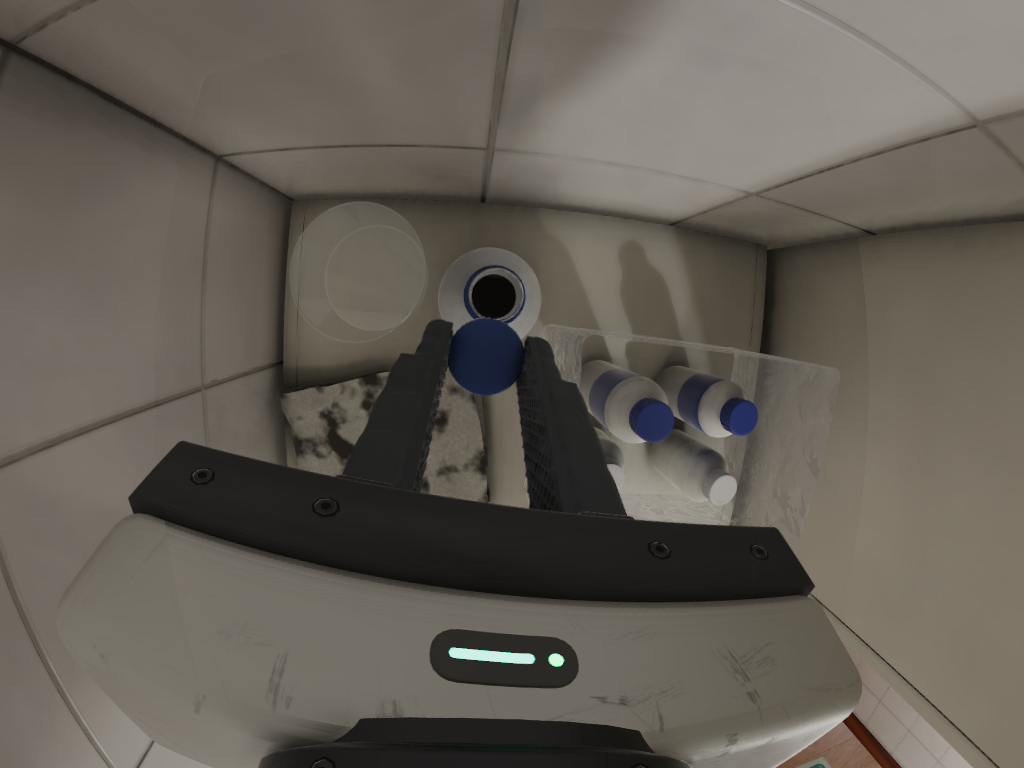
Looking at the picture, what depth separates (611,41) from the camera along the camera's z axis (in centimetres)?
13.9

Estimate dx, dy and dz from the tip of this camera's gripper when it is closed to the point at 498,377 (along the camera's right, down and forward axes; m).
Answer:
(0.006, 0.011, -0.010)

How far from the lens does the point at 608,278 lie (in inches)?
17.66

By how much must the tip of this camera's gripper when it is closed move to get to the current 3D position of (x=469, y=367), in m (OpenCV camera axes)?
(-0.006, 0.007, -0.012)

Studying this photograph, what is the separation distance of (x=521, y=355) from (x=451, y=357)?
3.0 cm

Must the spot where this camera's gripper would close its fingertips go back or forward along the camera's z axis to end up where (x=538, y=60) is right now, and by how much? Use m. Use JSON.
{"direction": "back", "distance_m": 0.047}

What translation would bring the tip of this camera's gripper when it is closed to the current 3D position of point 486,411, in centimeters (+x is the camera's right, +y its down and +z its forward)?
(-1.4, 4.2, 25.3)

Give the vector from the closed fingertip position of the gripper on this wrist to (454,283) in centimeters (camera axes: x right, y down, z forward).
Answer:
(-2.4, -4.9, 7.1)

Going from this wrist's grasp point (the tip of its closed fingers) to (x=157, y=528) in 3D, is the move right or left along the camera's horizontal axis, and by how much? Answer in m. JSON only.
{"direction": "left", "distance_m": 0.042}

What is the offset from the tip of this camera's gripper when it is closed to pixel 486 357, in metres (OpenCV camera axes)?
(0.001, 0.003, -0.012)

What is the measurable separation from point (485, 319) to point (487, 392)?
0.104ft

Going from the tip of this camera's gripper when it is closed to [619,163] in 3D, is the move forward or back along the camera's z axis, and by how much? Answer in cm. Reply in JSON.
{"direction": "forward", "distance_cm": 7.9}

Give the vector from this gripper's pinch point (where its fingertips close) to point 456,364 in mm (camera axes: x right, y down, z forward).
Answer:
(-12, 6, -13)

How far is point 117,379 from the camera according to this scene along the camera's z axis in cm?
18.9

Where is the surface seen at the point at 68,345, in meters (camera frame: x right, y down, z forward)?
(-0.218, -0.019, 0.147)

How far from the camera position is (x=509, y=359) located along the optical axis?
0.197 m

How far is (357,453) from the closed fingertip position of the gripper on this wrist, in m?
0.114

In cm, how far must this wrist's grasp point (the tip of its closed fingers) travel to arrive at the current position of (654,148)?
17.2

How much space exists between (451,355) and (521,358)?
3.0 cm

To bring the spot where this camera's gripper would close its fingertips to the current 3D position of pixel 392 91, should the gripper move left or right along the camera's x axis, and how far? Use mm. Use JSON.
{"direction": "left", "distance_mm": 49}
